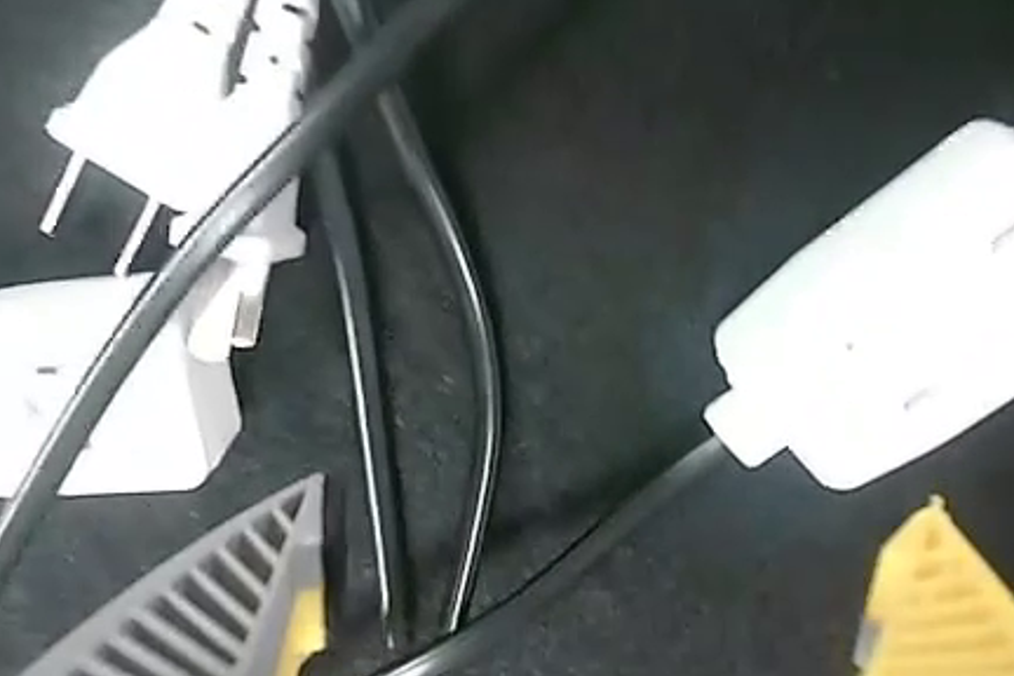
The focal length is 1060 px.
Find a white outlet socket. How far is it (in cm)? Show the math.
Pixel: (944, 343)
Edge pixels: (835, 226), (984, 419)
Size in pixels = √((984 − 835)² + (419 − 226)²) = 244 px
Actual size ≈ 3.3 cm
Depth = focal length × actual size ÷ size in pixels = 1060 × 3.3 ÷ 244 = 14.3 cm
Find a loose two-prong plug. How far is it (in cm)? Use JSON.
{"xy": [167, 113], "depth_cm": 14.8}
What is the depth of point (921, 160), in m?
0.15
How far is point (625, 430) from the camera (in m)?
0.17
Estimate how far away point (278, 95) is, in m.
0.15
